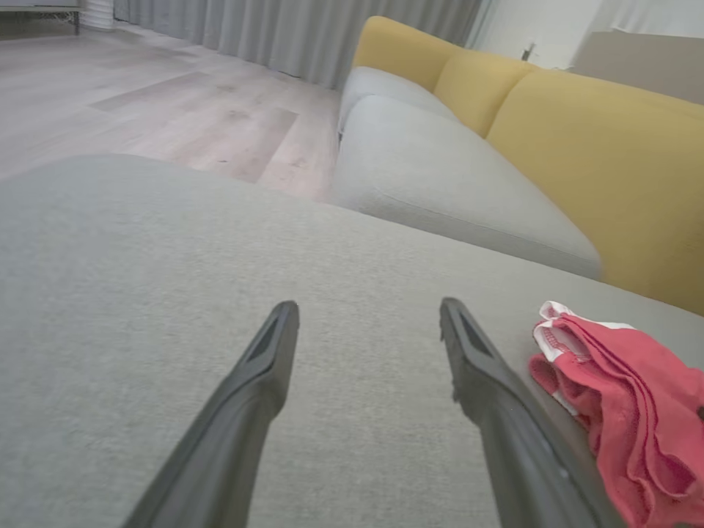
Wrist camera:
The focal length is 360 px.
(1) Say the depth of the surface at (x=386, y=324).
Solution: About 27.1 cm
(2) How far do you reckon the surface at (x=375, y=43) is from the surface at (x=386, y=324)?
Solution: About 289.6 cm
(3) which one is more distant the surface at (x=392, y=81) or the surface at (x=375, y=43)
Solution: The surface at (x=375, y=43)
